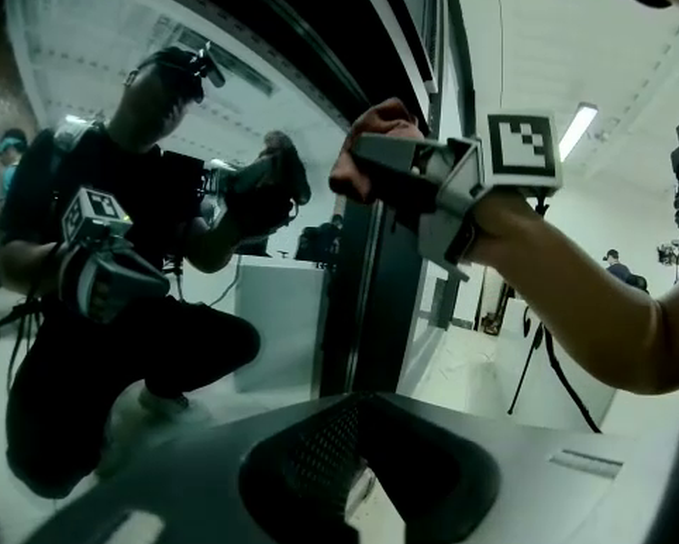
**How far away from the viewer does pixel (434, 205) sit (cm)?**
about 17.9cm

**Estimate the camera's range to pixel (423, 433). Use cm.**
about 5.6cm

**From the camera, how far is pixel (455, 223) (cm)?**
about 16.9cm

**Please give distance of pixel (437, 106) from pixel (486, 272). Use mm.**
about 2780mm

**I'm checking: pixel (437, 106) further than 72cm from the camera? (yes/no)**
no

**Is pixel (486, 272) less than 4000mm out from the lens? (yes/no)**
yes

